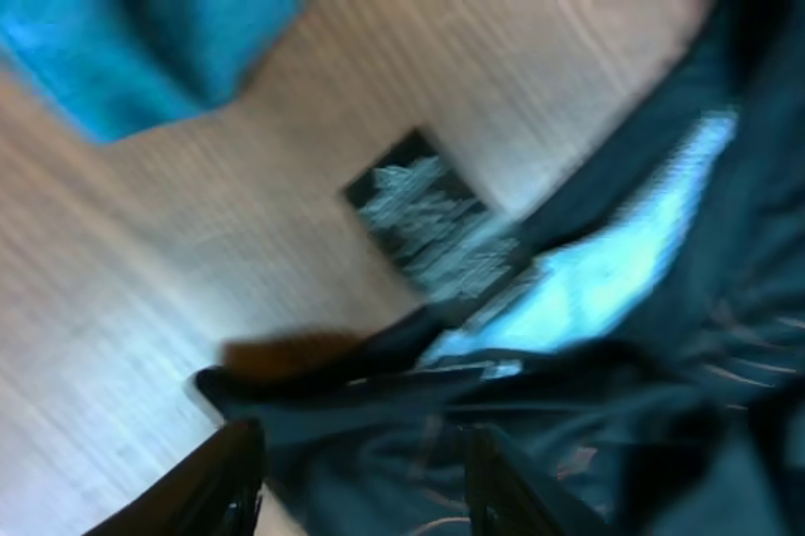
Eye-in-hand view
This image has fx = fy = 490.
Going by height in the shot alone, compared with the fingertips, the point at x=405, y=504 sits lower.
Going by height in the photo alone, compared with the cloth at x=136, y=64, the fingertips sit lower.
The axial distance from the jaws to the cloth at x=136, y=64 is 0.047 metres.
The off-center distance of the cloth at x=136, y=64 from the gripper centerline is 0.051 metres to the left.
